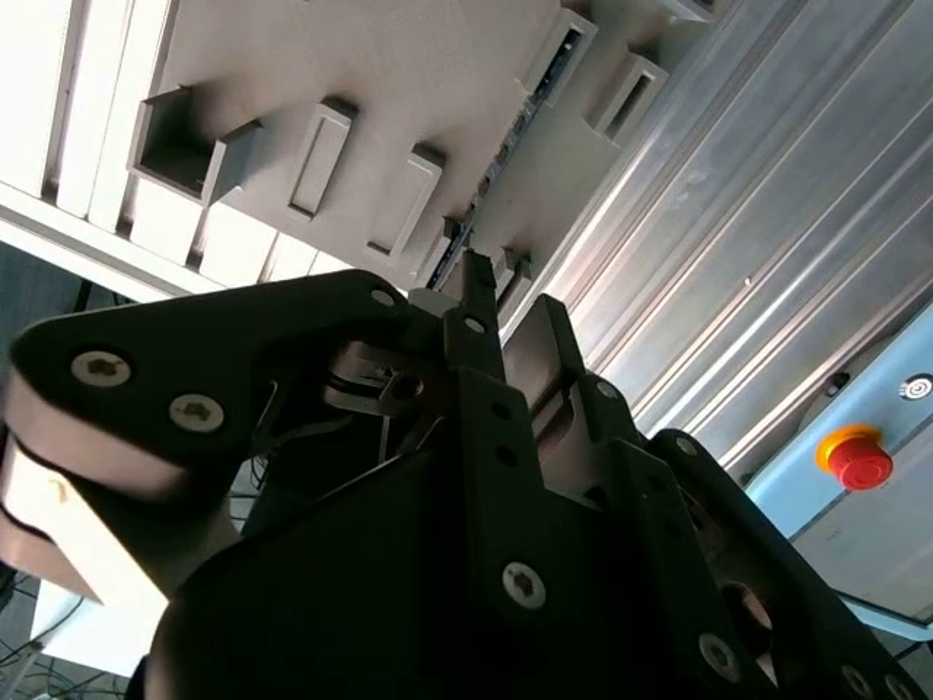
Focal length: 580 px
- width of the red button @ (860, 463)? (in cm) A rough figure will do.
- Probably around 3 cm.
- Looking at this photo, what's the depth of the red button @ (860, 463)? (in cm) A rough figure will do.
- About 31 cm from the camera.
